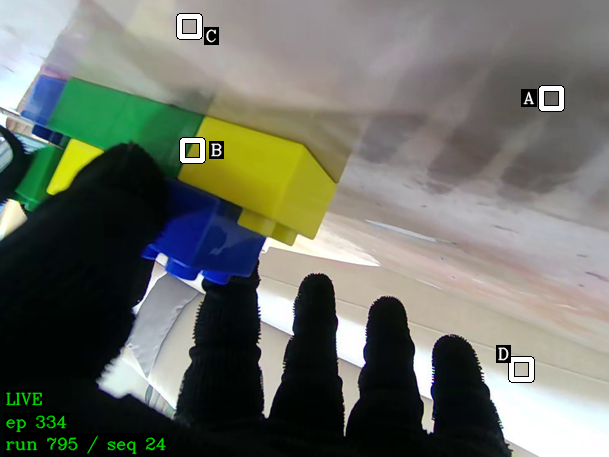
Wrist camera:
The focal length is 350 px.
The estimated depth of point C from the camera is 5.0 centimetres.
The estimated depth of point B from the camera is 9.1 centimetres.
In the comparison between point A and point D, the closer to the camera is point A.
